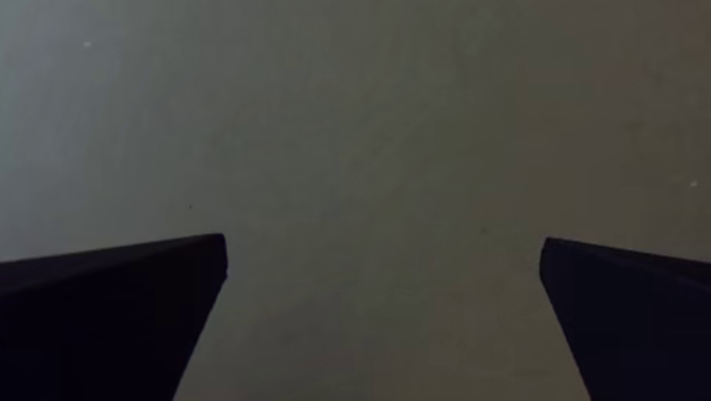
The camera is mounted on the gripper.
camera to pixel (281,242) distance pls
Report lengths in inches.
19.7 in
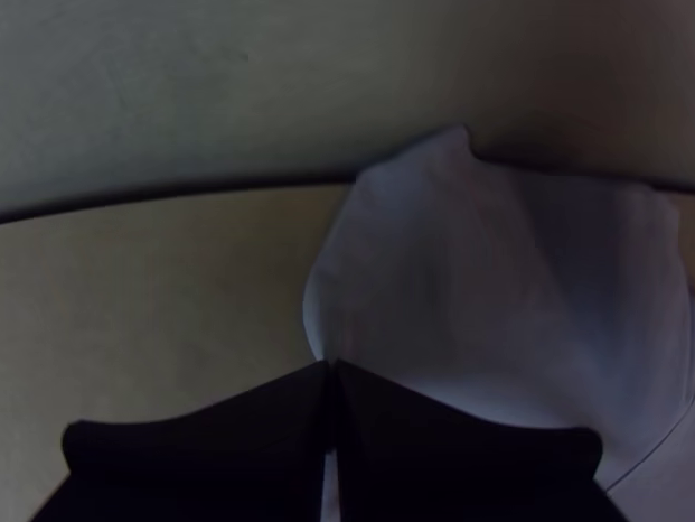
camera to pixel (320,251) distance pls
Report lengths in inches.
5.6 in
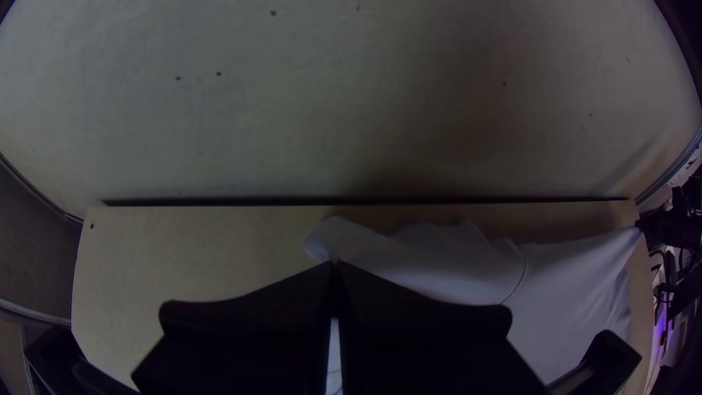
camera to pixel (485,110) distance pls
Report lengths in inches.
6.4 in
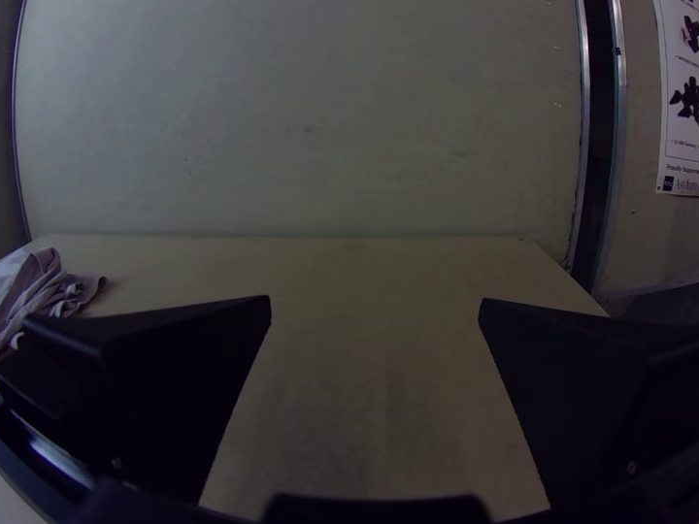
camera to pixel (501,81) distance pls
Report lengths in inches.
17.7 in
